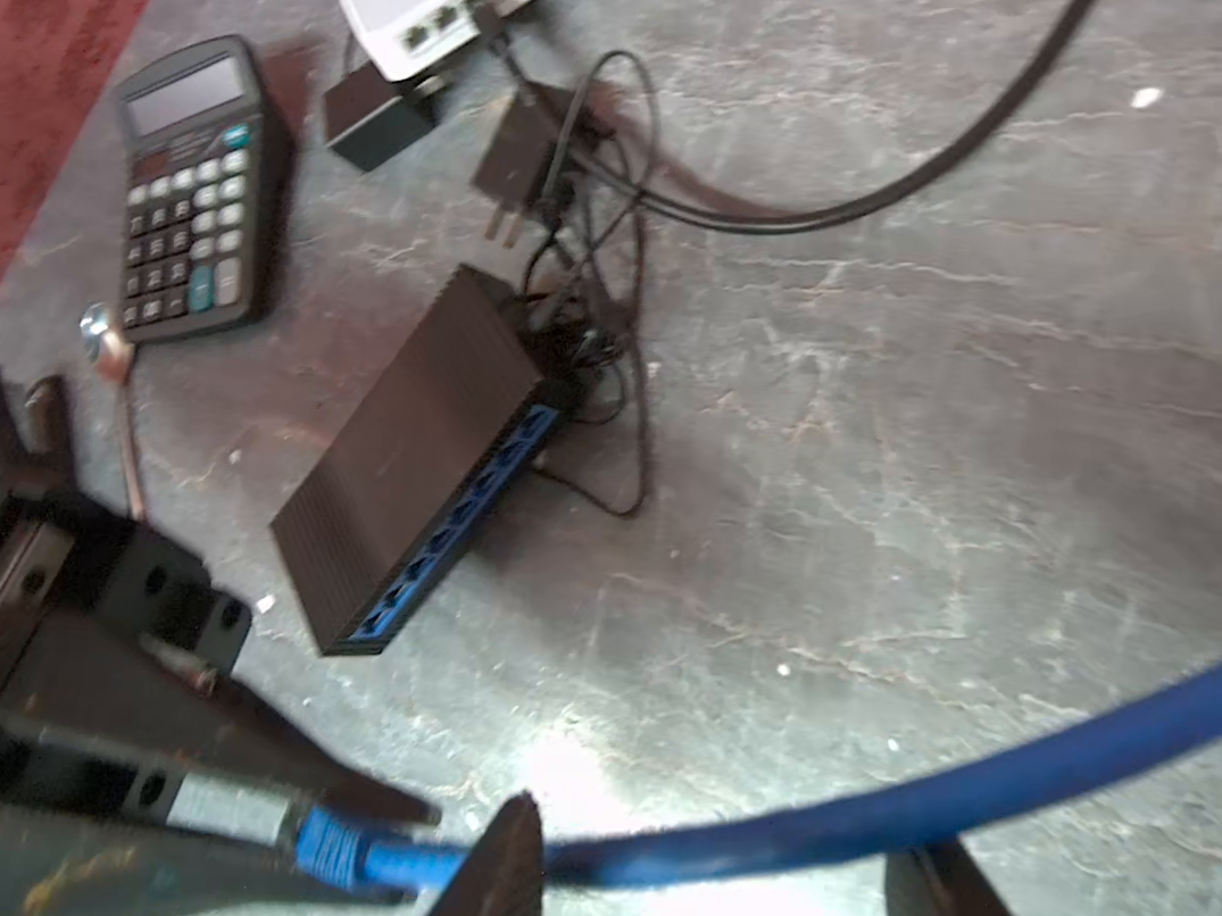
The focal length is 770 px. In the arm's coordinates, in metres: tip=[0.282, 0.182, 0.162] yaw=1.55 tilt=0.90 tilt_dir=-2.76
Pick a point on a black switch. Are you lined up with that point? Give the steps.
Black switch: pixel (415, 464)
Where the gripper would land if lowered vertically: (693, 843)
Error right in the image ≈ -0.174 m
Error up in the image ≈ 0.093 m
Image right, in the arm's axes = (cos(yaw), sin(yaw)) = (cos(1.55), sin(1.55)) = (0.021, 1.000)
Image up, in the arm's axes = (-sin(yaw), cos(yaw)) = (-1.000, 0.021)
Move = error right * image right + error up * image up = -0.174 * (0.021, 1.000) + 0.093 * (-1.000, 0.021) = (-0.097, -0.172) m
Goal = tip + move = (0.282, 0.182) + (-0.097, -0.172) = (0.185, 0.010) m
Length of the move = sqrt((-0.097)^2 + (-0.172)^2) = 0.197 m
Lined up (within 0.02 m)? 0.197 >= 0.02, so no
